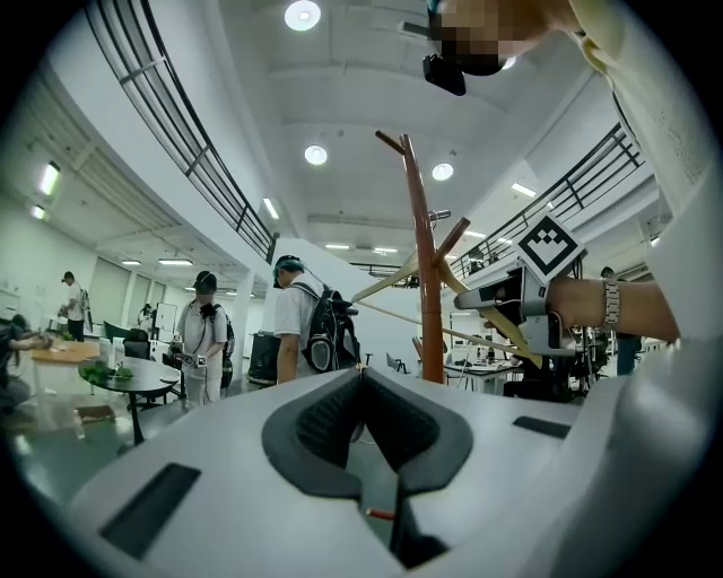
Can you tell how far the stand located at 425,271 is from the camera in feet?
From the look of it, the stand located at 425,271 is 0.9 ft from the camera.

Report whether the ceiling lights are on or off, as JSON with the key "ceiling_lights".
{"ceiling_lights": "on"}

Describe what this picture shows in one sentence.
A fisheye view from a gripper shows a bright, white, high-ceilinged room with balcony railings, where several people stand near tables and a brown branched post rises in the middle, while an arm at the right wears a device with a black-and-white square marker.

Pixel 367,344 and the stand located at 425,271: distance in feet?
The straight-line distance between pixel 367,344 and the stand located at 425,271 is 14.4 ft.

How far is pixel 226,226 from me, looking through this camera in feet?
Pixel 226,226 sits 8.6 ft from the camera.

